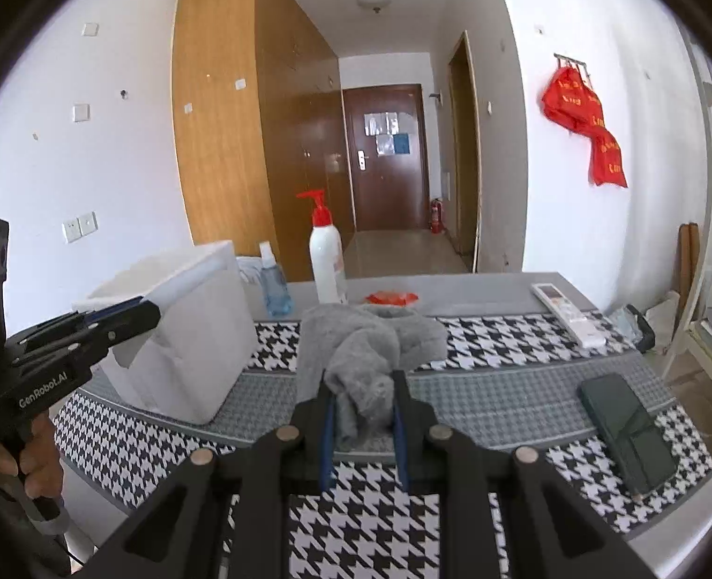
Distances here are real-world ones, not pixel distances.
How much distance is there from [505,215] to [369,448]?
1.579 meters

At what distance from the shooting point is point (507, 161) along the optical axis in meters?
1.292

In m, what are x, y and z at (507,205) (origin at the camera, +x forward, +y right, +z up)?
(1.390, 0.838, 0.479)

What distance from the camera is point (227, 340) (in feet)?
1.059

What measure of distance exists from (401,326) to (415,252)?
2924mm

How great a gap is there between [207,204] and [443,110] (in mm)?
2666

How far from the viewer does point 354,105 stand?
3249 millimetres

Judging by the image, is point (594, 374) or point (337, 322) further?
point (594, 374)

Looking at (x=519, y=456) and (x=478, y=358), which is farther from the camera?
(x=478, y=358)

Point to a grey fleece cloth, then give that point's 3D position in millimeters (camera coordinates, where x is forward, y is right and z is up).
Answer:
(362,355), at (110, 3, -26)

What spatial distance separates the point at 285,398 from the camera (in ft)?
0.995

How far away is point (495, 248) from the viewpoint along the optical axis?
5.454ft

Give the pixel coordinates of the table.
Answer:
(502, 398)

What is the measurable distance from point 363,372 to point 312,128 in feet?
7.956

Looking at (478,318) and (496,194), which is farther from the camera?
(496,194)

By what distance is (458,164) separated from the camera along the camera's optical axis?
7.961ft

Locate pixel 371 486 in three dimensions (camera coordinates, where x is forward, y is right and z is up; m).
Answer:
(0.197, 0.012, -0.163)

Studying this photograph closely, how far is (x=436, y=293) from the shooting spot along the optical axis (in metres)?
0.494

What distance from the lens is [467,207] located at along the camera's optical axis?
2577mm
